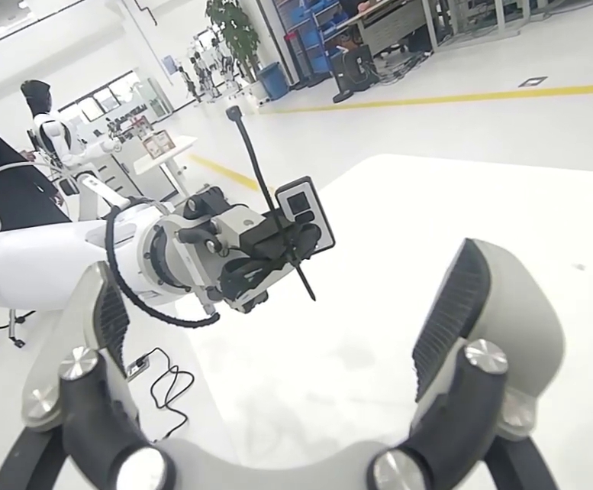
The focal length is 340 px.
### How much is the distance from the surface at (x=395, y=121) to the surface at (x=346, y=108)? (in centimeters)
Estimated: 93.8 centimeters.

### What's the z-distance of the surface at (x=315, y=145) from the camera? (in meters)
3.137 meters.

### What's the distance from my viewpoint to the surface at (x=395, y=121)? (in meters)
Roughly 2.808 meters.

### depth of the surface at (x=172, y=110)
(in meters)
Depth: 5.985 meters.

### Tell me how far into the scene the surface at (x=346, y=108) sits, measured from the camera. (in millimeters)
It's roughly 3588 millimeters from the lens.

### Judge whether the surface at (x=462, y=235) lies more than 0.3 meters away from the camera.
yes

